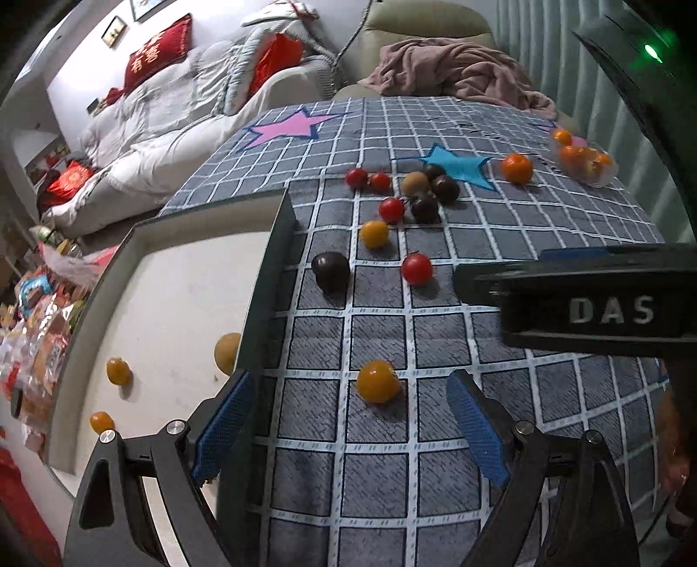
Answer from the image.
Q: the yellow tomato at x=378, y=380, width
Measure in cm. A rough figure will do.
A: 2 cm
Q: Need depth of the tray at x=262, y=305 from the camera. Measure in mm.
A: 163 mm
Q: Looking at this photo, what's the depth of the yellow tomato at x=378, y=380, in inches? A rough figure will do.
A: 5 in
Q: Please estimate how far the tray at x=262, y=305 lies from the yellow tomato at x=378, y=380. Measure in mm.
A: 85 mm
